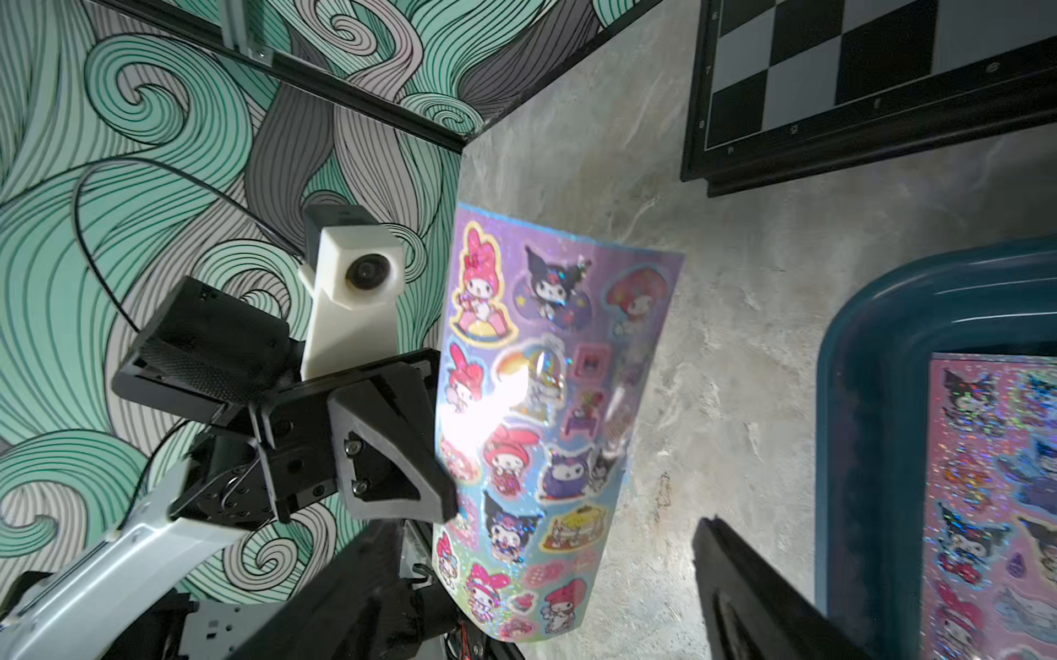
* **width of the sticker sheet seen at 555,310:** 71 mm
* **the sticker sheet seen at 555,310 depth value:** 102 mm
